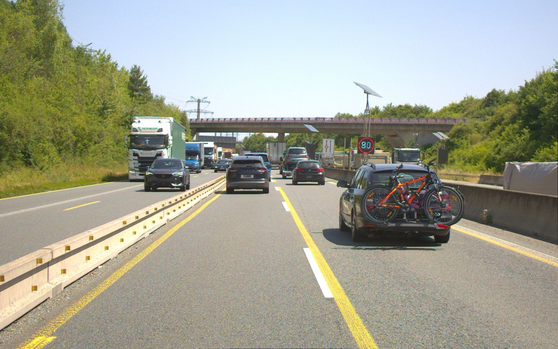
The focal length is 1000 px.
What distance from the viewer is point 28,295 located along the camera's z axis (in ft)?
31.1

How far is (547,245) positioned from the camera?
696 inches

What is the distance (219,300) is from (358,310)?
5.08ft

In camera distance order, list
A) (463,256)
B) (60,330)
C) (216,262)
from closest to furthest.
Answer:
(60,330)
(216,262)
(463,256)

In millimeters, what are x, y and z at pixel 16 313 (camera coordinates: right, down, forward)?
(-2312, 1257, 8817)

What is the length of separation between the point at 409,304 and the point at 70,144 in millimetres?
57509

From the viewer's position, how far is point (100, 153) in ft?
254

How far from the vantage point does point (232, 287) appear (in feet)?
38.2

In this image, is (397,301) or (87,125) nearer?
(397,301)

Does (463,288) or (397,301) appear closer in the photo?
(397,301)

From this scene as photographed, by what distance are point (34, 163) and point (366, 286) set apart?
148 feet

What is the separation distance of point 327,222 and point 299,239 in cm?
513

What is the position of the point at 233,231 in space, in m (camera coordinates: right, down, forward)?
(-0.88, 1.22, 20.32)

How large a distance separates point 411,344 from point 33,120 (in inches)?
1657

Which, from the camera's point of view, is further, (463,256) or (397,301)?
(463,256)

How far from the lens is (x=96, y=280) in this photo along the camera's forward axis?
39.5 feet

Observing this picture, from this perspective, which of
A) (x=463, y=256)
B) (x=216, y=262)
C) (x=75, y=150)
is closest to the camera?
(x=216, y=262)

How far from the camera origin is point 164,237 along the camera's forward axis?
60.9 ft

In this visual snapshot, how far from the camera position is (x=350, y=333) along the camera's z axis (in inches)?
343

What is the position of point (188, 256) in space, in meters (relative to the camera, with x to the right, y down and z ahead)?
(-1.36, 1.29, 15.20)

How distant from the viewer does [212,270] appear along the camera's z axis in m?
13.3

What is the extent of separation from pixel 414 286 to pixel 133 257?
4.88 metres

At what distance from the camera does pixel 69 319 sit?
927 cm
